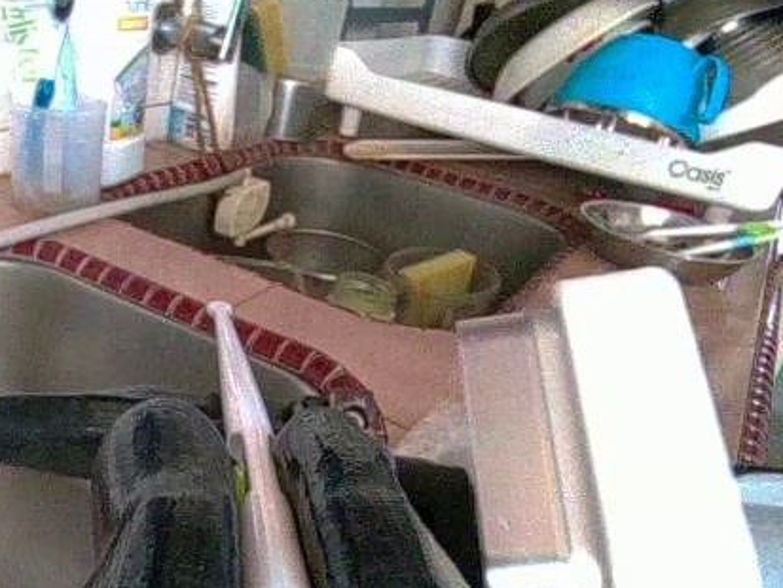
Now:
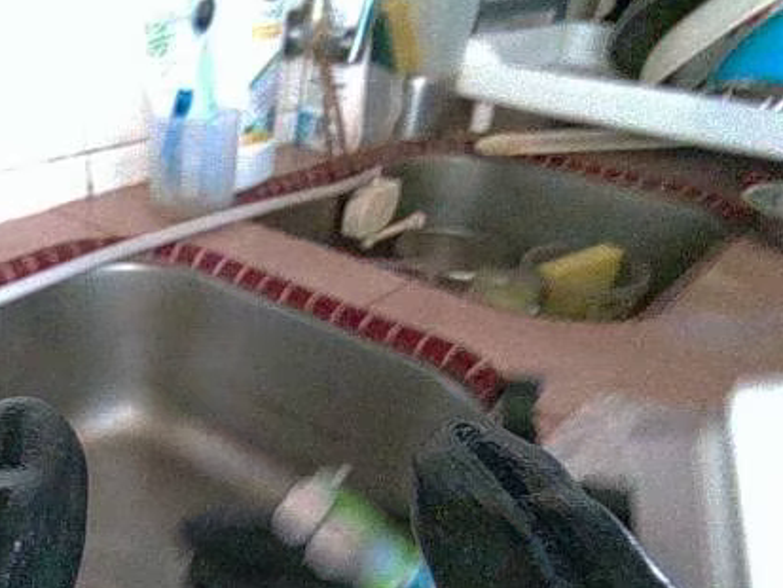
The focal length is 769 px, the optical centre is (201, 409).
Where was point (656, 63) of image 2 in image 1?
[507, 80]
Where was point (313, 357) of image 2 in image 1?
[177, 360]
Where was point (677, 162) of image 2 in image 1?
[526, 174]
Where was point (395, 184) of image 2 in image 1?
[266, 184]
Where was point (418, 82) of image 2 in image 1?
[288, 83]
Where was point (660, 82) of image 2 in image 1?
[510, 99]
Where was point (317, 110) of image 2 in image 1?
[188, 107]
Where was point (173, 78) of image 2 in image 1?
[33, 67]
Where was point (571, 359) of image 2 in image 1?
[422, 365]
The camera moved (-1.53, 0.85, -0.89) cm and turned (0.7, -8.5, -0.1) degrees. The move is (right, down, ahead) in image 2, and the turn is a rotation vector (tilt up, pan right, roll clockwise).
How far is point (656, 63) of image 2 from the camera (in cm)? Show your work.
Match in image 1: (507, 80)
Lens distortion: small
Corrected for the turn = (507, 80) rotated by (-0.7, 8.5, 0.1) degrees = (647, 68)
Shift in x = 647 - 656 = -9 px, too small to triangulate
Depth by eye ~ 80.1 cm
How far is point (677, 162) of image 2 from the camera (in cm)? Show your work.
Match in image 1: (526, 174)
Lens distortion: small
Corrected for the turn = (526, 174) rotated by (-0.7, 8.5, 0.1) degrees = (669, 167)
Shift in x = 669 - 677 = -8 px, too small to triangulate
Depth by eye ~ 80.5 cm
